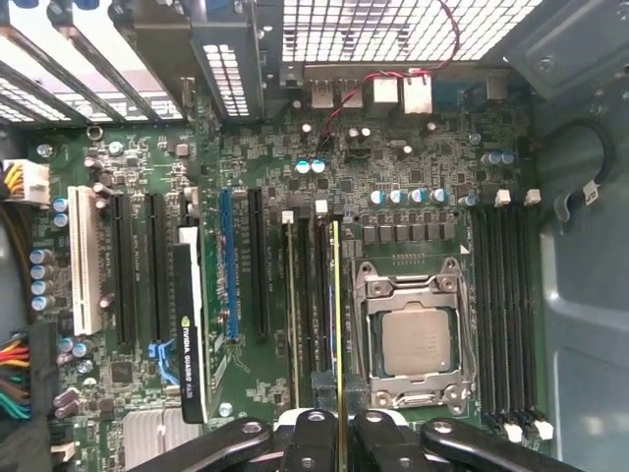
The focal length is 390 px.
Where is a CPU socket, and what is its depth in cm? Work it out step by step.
Location: (413, 335)
Edges: (408, 275), (423, 405)
Apparent span = sqrt((423 - 408)**2 + (405 - 275)**2) = 131 px
True span ~ 8.4 cm
Distance = focal length * true span / apparent span = 390 * 8.4 / 131 = 25.0 cm
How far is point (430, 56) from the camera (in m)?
0.212
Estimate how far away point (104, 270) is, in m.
0.235
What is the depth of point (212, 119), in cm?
20.5
